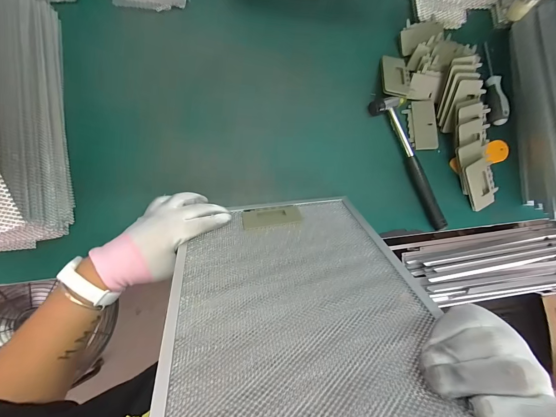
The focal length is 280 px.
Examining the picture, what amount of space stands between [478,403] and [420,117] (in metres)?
0.430

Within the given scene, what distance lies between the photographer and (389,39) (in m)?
0.487

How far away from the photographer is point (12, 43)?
0.341 meters

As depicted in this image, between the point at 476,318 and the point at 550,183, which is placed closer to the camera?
the point at 476,318

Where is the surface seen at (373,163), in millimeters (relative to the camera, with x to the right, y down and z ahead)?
(162, -77, 472)

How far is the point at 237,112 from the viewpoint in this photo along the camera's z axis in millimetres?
452

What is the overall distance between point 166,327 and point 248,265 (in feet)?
0.352

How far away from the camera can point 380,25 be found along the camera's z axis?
1.589 feet

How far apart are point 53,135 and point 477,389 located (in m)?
0.545

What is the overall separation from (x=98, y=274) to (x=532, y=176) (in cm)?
66.4

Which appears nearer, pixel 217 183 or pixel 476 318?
pixel 476 318

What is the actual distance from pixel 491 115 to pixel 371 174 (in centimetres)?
25.1

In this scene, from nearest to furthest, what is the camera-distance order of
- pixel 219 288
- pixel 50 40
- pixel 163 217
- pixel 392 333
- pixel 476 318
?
pixel 476 318
pixel 392 333
pixel 219 288
pixel 163 217
pixel 50 40

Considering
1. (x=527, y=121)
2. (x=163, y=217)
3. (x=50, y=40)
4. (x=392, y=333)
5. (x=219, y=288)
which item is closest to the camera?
(x=392, y=333)

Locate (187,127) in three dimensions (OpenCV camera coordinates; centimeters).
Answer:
(-14.3, -12.9, 44.1)

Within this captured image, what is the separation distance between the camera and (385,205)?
478 mm

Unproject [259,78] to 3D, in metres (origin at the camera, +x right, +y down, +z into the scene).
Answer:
(-0.030, -0.209, 0.445)

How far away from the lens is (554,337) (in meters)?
0.878

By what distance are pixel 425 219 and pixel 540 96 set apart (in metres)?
0.254

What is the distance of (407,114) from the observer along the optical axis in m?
0.485

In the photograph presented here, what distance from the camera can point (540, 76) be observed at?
42.6 centimetres

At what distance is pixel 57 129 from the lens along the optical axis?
0.400 m

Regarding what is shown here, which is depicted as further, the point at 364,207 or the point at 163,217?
the point at 364,207
